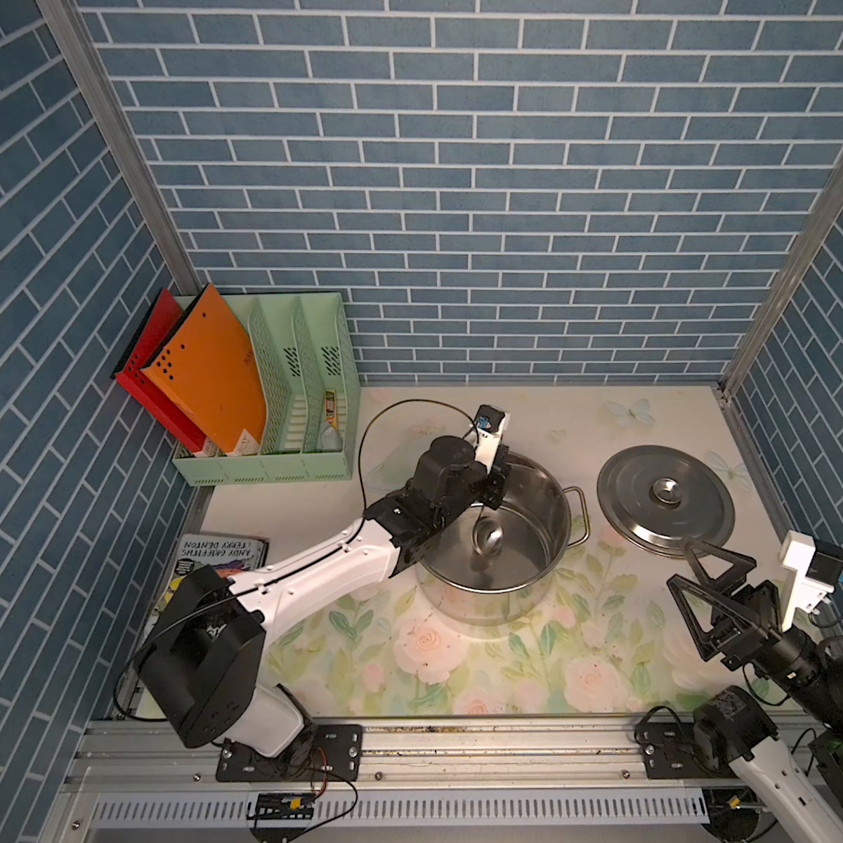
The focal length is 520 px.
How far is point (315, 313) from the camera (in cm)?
104.4
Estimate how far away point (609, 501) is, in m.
1.033
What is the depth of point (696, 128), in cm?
83.3
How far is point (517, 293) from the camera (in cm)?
106.9
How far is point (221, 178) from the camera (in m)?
0.892
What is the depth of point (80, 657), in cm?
75.3
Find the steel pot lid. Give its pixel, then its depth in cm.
(665, 501), 100.8 cm
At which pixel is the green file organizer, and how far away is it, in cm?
(306, 355), 111.4 cm
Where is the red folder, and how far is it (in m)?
(129, 374), 0.840 m
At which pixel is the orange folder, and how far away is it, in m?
(210, 366), 1.026 m
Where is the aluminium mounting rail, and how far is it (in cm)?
(571, 782), 73.3 cm
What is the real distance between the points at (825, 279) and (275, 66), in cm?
100.0
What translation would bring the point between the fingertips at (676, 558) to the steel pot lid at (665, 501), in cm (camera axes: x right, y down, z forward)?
16.4, 0.3, 45.4
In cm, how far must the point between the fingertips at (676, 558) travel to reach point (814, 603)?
12.7
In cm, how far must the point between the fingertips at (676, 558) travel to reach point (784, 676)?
14.2
